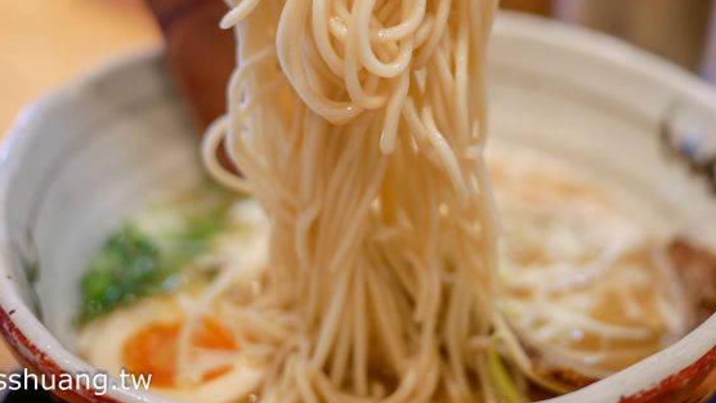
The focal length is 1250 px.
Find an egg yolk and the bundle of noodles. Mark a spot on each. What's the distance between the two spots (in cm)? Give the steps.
Egg yolk: pixel (166, 348), depth: about 33.0 cm
Bundle of noodles: pixel (367, 148), depth: about 29.8 cm
Offset across the image: about 7.6 cm
Depth offset = 33.0 - 29.8 = 3.2 cm
Distance = sqrt(offset across the image^2 + depth offset^2) = sqrt(7.6^2 + 3.2^2) = 8.2 cm
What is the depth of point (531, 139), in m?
0.41
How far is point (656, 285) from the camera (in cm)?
35.6
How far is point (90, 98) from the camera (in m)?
0.37
